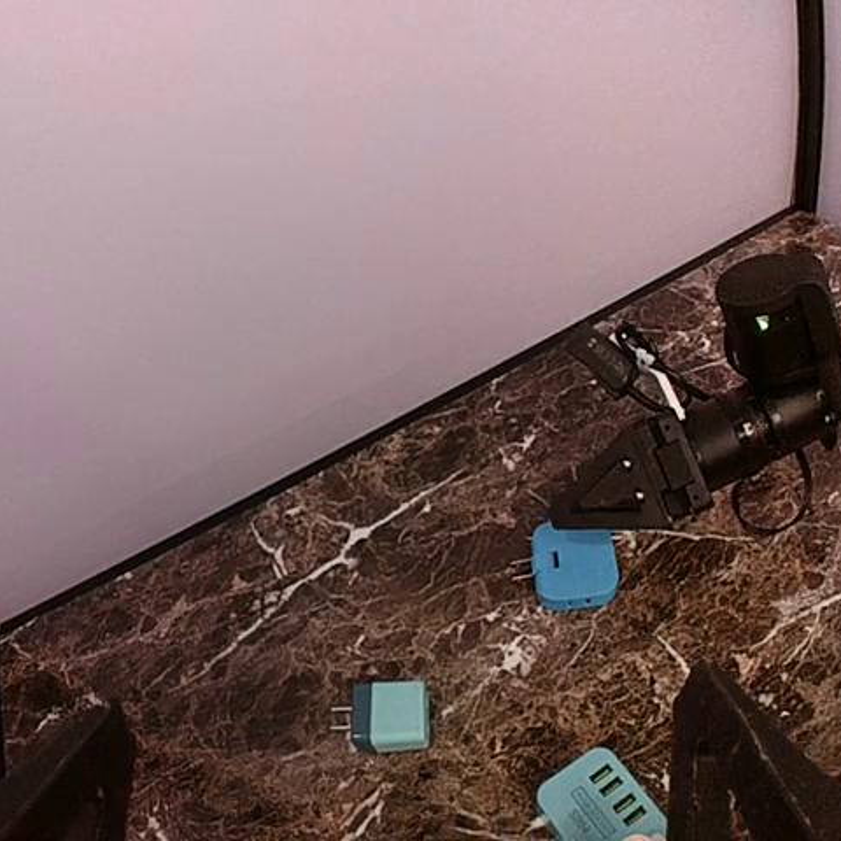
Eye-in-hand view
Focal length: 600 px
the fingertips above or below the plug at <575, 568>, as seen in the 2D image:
below
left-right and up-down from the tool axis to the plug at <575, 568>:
5.9 inches right, then 6.2 inches down
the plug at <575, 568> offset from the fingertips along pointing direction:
9.6 inches
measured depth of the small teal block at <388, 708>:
13.1 inches
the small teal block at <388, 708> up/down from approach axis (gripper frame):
8.1 inches down
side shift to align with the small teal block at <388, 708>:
0.8 inches right
